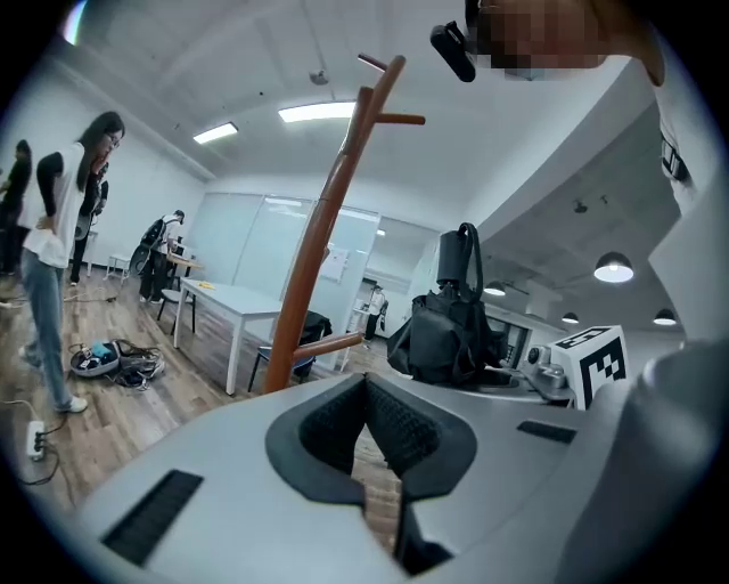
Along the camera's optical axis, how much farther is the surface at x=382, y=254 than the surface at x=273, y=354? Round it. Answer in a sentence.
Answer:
Along the optical axis, the surface at x=382, y=254 is offset behind the surface at x=273, y=354 by 4.7 m.
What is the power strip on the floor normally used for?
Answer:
Plugging in electrical devices
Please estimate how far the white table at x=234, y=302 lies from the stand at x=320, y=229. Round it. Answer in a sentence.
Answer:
The real-world distance between the white table at x=234, y=302 and the stand at x=320, y=229 is approximately 1.6 m.
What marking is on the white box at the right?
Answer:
It has a black and white square marker pattern.
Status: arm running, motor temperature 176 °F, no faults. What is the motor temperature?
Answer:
176 °F
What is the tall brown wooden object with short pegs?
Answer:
A coat rack
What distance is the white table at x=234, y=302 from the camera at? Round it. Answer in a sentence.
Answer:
The camera depth at the white table at x=234, y=302 is 1.4 m.
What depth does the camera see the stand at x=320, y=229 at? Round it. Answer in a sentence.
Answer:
Along the camera's viewing axis, the stand at x=320, y=229 is 0.2 m out.
